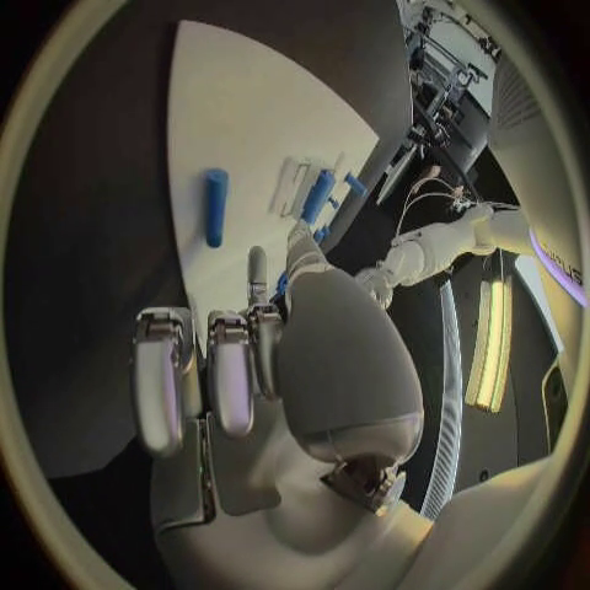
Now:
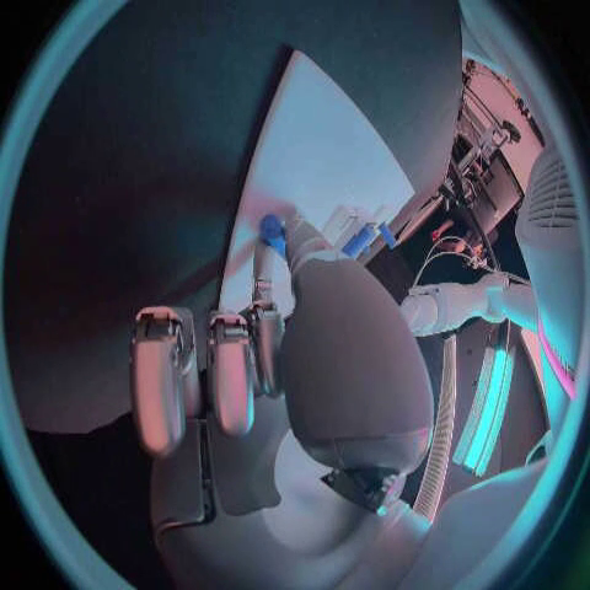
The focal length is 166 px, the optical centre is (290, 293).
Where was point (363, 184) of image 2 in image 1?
[309, 133]
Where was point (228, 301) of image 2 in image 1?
[194, 290]
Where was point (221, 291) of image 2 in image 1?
[184, 281]
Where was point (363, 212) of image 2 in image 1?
[316, 159]
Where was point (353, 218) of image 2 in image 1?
[305, 166]
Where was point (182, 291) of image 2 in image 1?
[143, 290]
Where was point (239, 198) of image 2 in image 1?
[169, 178]
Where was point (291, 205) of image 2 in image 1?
[228, 170]
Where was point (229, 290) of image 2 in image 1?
[191, 278]
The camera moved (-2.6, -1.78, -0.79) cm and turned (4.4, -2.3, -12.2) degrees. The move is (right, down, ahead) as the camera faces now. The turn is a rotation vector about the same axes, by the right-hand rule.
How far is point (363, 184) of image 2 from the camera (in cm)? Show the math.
Match in image 1: (309, 133)
Lens distortion: too large to triangulate
Depth by eye ≈ 14.7 cm
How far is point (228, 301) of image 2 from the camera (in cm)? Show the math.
Match in image 1: (194, 290)
Lens distortion: too large to triangulate
Depth by eye ≈ 16.7 cm
